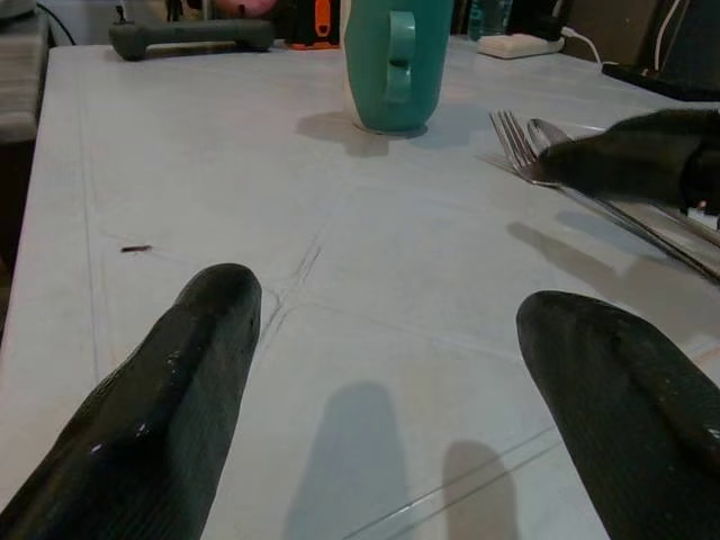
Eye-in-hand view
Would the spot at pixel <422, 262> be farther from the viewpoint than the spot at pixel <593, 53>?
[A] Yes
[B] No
B

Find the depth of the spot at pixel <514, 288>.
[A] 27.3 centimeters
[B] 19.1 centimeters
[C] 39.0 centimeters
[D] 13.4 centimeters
B

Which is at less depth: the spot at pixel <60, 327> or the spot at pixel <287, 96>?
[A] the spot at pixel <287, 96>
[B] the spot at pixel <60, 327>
B

